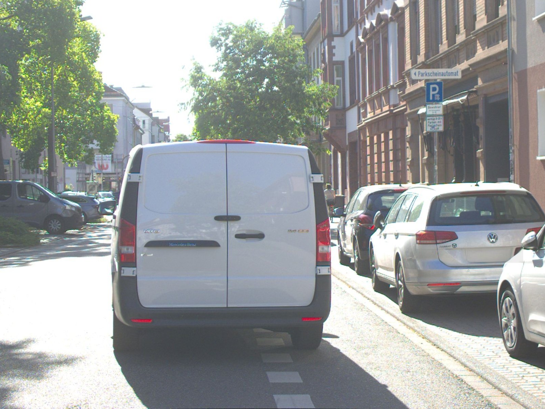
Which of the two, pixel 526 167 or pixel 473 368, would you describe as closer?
pixel 473 368

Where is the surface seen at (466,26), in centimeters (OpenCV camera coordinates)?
(544, -494, 3272)

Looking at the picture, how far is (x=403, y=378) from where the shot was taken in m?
9.32

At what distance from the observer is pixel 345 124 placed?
185 feet

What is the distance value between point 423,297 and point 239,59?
103 feet

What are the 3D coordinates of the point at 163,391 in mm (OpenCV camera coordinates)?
(-833, 1413, 8900)

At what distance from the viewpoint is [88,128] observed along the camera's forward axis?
6023 cm

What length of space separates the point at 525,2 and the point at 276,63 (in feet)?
64.6

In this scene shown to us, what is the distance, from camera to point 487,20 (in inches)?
1126

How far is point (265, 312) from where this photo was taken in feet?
31.2

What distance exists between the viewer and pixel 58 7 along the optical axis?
4540 cm

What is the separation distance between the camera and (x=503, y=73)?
1080 inches

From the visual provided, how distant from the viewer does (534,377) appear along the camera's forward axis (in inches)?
362

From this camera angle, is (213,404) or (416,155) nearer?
(213,404)

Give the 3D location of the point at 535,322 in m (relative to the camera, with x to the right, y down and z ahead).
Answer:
(2.14, 0.96, 9.54)

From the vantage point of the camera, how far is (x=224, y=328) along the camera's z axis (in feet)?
30.8

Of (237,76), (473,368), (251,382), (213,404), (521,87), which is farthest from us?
(237,76)

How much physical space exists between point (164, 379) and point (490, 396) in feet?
8.19

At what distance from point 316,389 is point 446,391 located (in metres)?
0.97

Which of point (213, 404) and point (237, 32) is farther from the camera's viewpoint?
point (237, 32)

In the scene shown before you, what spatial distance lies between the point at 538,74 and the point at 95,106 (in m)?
39.4

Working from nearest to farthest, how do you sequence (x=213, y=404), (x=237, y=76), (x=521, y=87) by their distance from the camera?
(x=213, y=404)
(x=521, y=87)
(x=237, y=76)

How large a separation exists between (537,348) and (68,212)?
3357 cm
